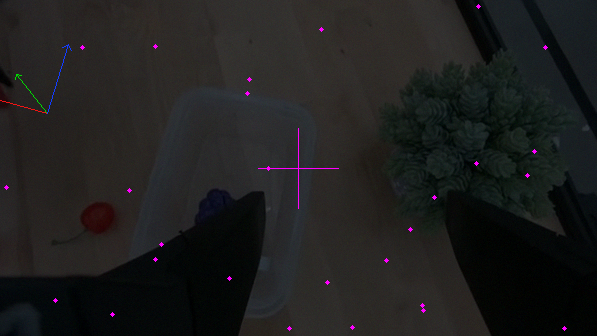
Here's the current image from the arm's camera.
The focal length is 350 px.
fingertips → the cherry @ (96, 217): 26 centimeters
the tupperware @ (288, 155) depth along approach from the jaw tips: 22 centimeters
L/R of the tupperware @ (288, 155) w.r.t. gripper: left
